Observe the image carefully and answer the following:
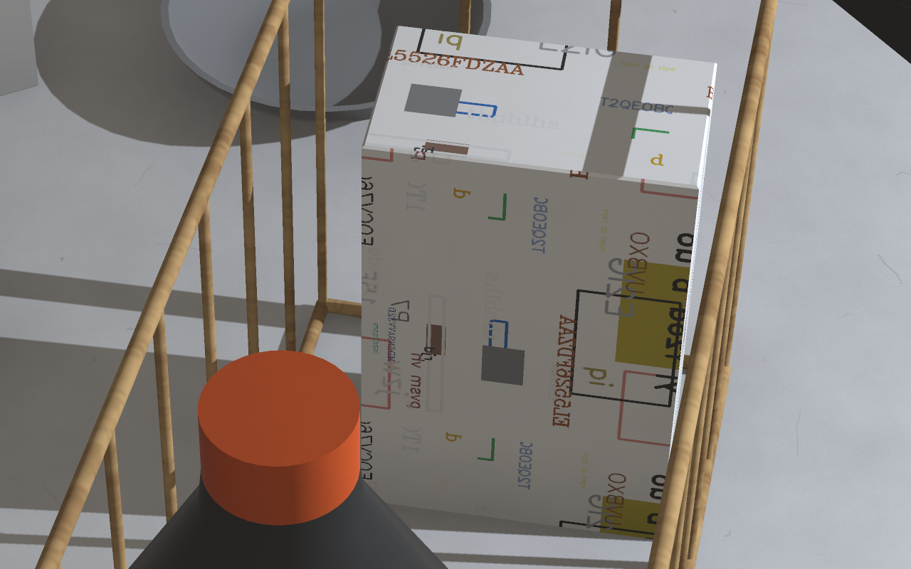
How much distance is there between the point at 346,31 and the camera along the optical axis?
108.5 centimetres

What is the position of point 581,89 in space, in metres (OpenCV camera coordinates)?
(0.038, -0.059, 0.824)

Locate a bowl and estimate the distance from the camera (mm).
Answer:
[349,48], 1078 mm

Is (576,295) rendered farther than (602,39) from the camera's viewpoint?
No

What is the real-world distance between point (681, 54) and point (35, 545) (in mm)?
347

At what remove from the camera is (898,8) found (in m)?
1.506

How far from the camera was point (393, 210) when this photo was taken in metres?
0.818

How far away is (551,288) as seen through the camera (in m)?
0.829

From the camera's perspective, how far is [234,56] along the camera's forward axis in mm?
1071

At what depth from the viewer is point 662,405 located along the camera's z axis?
0.855 m

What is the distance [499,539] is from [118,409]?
0.232 meters

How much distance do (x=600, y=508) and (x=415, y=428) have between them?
0.067 metres

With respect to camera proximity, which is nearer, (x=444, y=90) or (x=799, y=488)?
(x=444, y=90)

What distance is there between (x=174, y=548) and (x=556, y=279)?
0.315 metres

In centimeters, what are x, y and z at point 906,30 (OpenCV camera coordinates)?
(24.8, -14.0, 150.8)

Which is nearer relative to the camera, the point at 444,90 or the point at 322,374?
the point at 322,374

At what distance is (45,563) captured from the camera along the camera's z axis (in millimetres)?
655

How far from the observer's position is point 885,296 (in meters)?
0.986
